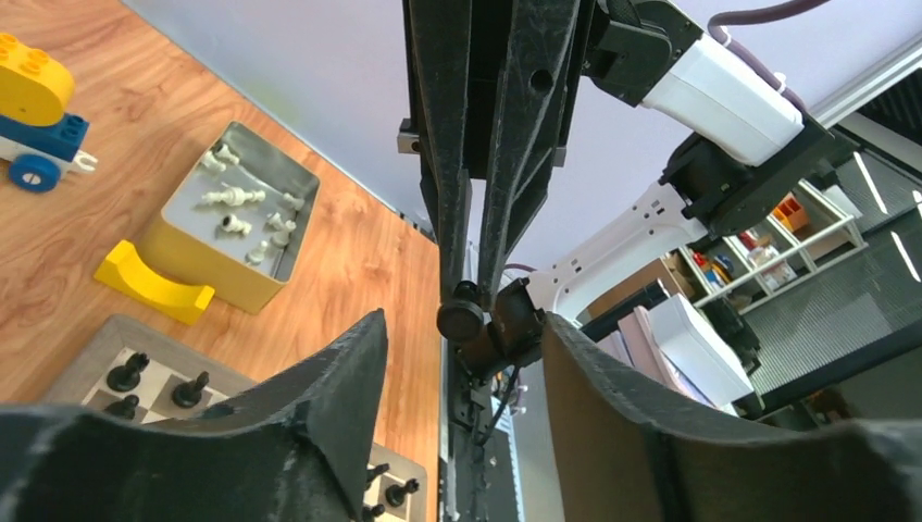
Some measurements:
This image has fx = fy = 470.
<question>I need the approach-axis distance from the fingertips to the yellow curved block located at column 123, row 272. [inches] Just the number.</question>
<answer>5.2</answer>
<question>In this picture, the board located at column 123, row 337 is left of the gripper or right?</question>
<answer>left</answer>
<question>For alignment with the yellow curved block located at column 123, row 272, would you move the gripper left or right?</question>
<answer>left</answer>
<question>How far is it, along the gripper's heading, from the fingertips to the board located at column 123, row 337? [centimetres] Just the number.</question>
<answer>7.7</answer>
